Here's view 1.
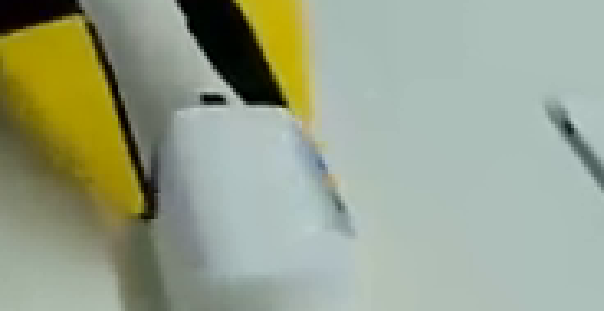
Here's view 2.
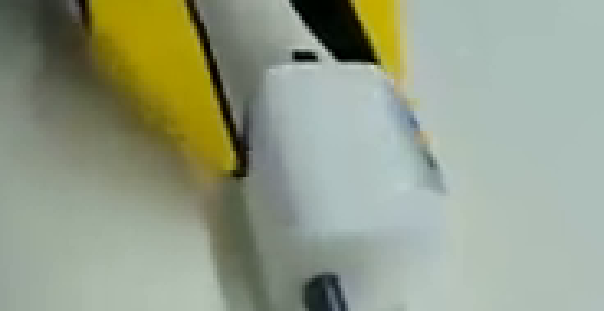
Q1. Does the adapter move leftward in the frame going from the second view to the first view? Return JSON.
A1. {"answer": "yes"}

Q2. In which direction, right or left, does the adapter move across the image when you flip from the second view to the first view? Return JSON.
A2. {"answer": "left"}

